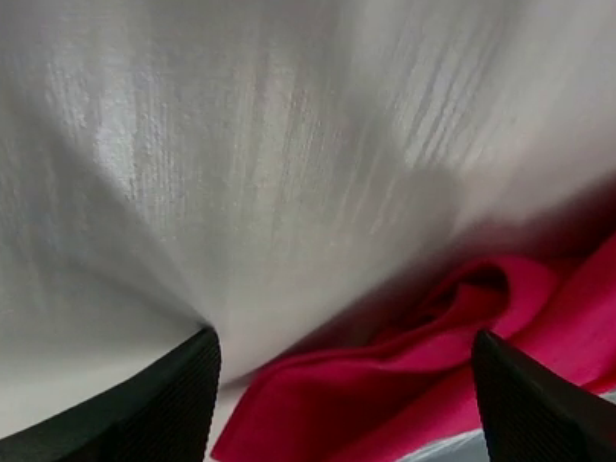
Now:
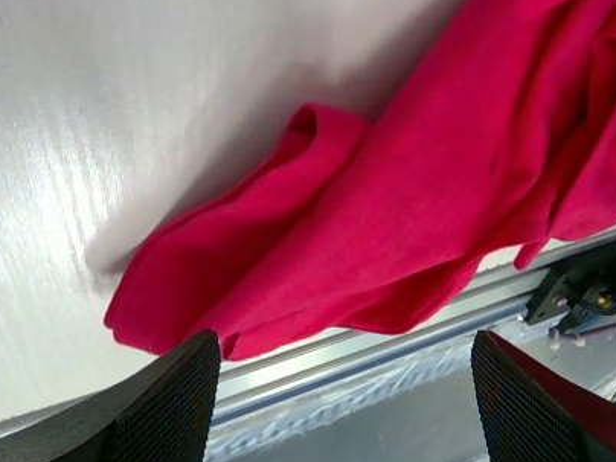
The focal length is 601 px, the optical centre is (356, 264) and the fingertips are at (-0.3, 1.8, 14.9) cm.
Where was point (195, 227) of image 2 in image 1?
[330, 370]
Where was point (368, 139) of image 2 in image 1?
[558, 296]
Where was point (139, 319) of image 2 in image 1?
[253, 459]
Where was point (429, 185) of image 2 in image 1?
[596, 331]
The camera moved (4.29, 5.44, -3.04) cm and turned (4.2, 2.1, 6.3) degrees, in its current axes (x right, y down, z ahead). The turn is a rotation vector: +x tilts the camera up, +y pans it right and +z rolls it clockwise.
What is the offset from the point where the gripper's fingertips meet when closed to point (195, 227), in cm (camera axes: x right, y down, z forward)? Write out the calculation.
Same point in image 1: (330, 370)
Lens distortion: small
Without the rotation = (330, 370) rotated by (-4.2, -2.1, -6.3) degrees = (322, 420)
Parallax in y = 420 - 227 = 193 px
Pixels from centre = 420 - 264 = 156 px
Depth = (focal length · move down - pixels from centre · move ahead) / parallax = (601 · 5.44 - 156 · (-3.04)) / 193 = (3269.44 - (-474.24)) / 193 = 3743.68 / 193 = 19.4 cm
Right of the camera = (x - centre x) · depth / focal length = (195 - 356) · 19.4 / 601 = -5.2 cm
Down from the camera = (y - centre y) · depth / focal length = (227 - 264) · 19.4 / 601 = -1.2 cm
Offset = (right, down, depth) - fingertips = (-5.2, -1.2, 19.4) - (-0.3, 1.8, 14.9) = (-4.9, -3.0, 4.5) cm
Would the fingertips close on that exact spot? no
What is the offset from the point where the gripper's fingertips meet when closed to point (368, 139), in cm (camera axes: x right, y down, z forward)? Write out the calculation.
Same point in image 1: (558, 296)
Lens distortion: small
Without the rotation = (558, 296) rotated by (-4.2, -2.1, -6.3) degrees = (539, 319)
Parallax in y = 319 - 139 = 180 px
Pixels from centre = 319 - 264 = 55 px
Depth = (focal length · move down - pixels from centre · move ahead) / parallax = (601 · 5.44 - 55 · (-3.04)) / 180 = (3269.44 - (-167.2)) / 180 = 3436.64 / 180 = 19.1 cm
Right of the camera = (x - centre x) · depth / focal length = (368 - 356) · 19.1 / 601 = 0.4 cm
Down from the camera = (y - centre y) · depth / focal length = (139 - 264) · 19.1 / 601 = -4.0 cm
Offset = (right, down, depth) - fingertips = (0.4, -4.0, 19.1) - (-0.3, 1.8, 14.9) = (0.7, -5.8, 4.2) cm
Would the fingertips close on that exact spot? no
